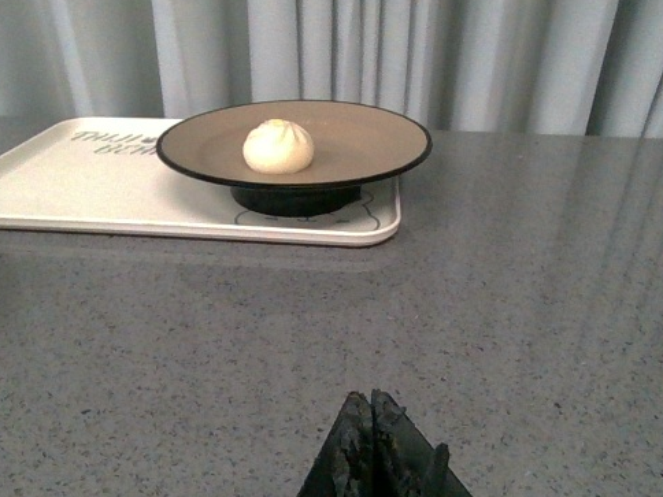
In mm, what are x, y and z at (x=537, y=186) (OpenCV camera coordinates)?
(192, -57, 520)

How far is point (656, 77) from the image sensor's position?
62.6 cm

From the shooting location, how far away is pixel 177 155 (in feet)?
1.439

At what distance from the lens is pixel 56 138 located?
0.604 metres

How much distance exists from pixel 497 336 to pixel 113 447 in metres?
0.211

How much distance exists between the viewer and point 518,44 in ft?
2.103

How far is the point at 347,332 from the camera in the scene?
12.25 inches

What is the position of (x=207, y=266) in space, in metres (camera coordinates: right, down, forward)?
(-0.085, 0.013, 0.372)

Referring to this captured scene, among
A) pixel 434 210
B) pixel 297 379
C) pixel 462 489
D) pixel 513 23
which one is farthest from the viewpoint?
pixel 513 23

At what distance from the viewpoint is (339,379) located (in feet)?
0.899

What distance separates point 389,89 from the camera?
661 mm

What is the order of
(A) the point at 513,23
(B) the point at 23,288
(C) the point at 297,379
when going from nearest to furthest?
1. (C) the point at 297,379
2. (B) the point at 23,288
3. (A) the point at 513,23

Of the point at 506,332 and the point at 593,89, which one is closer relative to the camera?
the point at 506,332

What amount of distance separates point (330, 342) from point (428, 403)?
6.6 cm

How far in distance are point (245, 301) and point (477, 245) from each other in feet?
0.593

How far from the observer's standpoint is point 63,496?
208mm

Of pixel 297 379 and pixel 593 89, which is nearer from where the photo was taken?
pixel 297 379

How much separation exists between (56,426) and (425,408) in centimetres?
17.2

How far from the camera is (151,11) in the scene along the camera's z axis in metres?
0.643

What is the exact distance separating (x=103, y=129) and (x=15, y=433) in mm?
482

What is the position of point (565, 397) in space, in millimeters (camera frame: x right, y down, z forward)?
(115, 74, 268)

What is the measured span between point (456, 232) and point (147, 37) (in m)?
0.464

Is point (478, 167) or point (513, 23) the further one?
point (513, 23)
